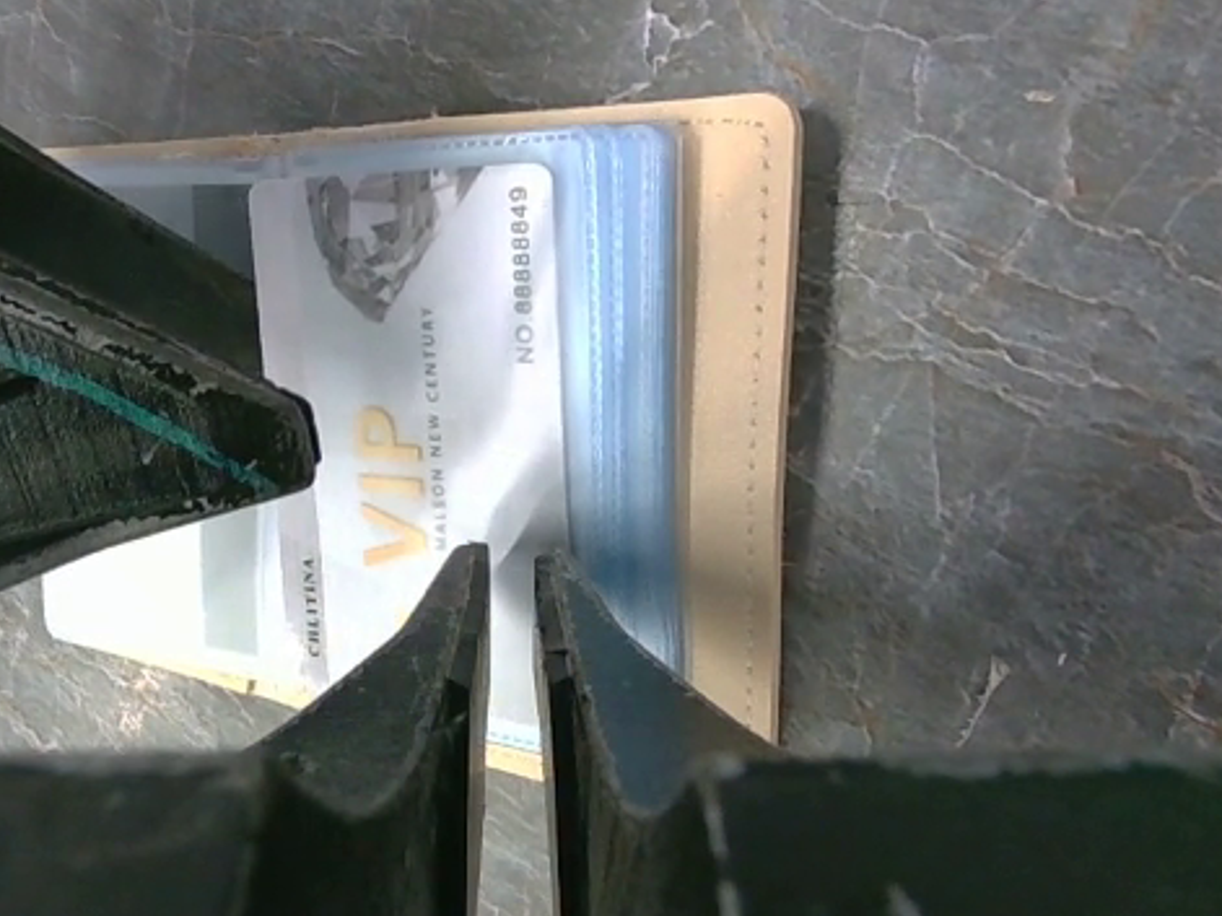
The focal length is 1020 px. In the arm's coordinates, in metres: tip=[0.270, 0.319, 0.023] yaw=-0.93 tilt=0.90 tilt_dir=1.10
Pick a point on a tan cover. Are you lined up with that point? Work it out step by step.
Tan cover: at (740, 141)
Spot straight below the gripper: (553, 552)
Error right in the picture: about 0.033 m
Error up in the picture: about 0.059 m
Picture right, in the arm's axes = (cos(yaw), sin(yaw)) = (cos(-0.93), sin(-0.93)) = (0.598, -0.802)
Picture up, in the arm's axes = (-sin(yaw), cos(yaw)) = (0.802, 0.598)
Move = error right * picture right + error up * picture up = 0.033 * (0.598, -0.802) + 0.059 * (0.802, 0.598) = (0.067, 0.009) m
Target = tip + move = (0.270, 0.319) + (0.067, 0.009) = (0.337, 0.328) m
Distance to move = sqrt(0.067^2 + 0.009^2) = 0.068 m
Lined up (within 0.02 m)? 0.068 >= 0.02, so no
